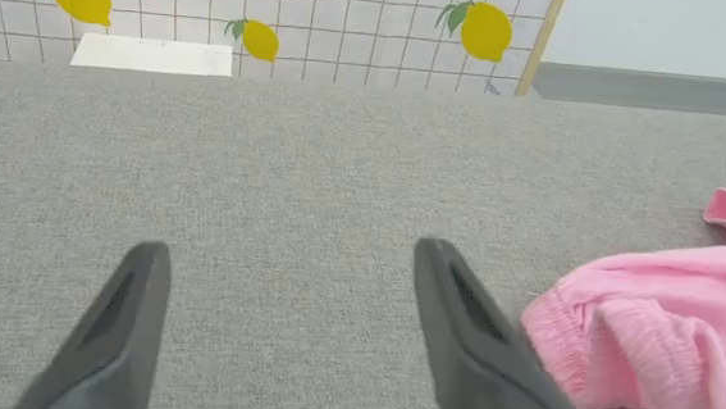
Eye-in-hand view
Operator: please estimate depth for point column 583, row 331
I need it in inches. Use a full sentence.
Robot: The distance between the camera and point column 583, row 331 comes out to 9.9 inches.
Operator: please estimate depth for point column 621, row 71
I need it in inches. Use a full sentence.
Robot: The distance between the camera and point column 621, row 71 comes out to 47.0 inches.
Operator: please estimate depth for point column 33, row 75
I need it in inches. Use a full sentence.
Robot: The distance between the camera and point column 33, row 75 comes out to 15.1 inches.
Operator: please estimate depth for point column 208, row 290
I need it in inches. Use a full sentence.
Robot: The distance between the camera and point column 208, row 290 comes out to 10.3 inches.
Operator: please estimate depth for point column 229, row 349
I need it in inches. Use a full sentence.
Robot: The distance between the camera and point column 229, row 349 comes out to 9.5 inches.
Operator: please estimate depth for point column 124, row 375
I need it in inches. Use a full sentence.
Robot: The distance between the camera and point column 124, row 375 comes out to 3.2 inches.
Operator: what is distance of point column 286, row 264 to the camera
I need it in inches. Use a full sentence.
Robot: The z-distance from the camera to point column 286, row 264 is 11.0 inches.
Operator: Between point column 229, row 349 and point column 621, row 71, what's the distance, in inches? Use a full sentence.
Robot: The vector from point column 229, row 349 to point column 621, row 71 has a length of 43.9 inches.
